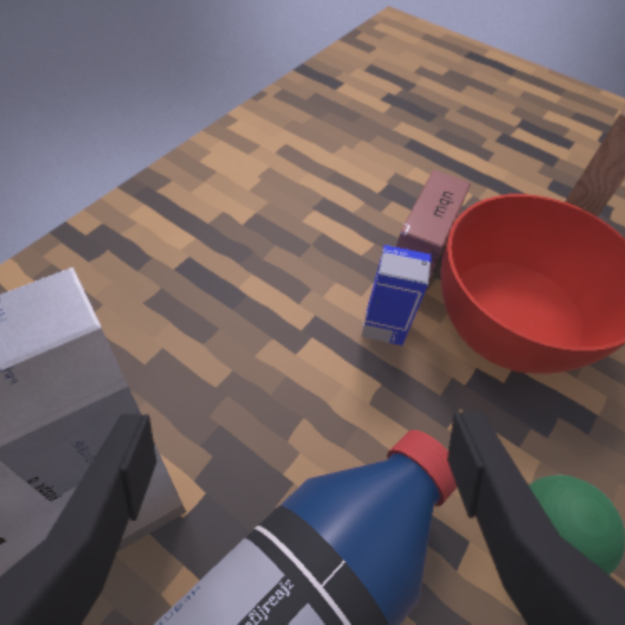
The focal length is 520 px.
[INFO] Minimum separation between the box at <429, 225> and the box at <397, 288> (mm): 20
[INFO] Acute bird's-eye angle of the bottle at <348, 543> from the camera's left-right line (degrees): 44
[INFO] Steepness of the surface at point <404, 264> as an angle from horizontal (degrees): 0
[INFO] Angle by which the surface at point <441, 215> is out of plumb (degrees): 90
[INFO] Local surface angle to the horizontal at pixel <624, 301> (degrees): 79
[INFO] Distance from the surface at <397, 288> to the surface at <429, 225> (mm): 54
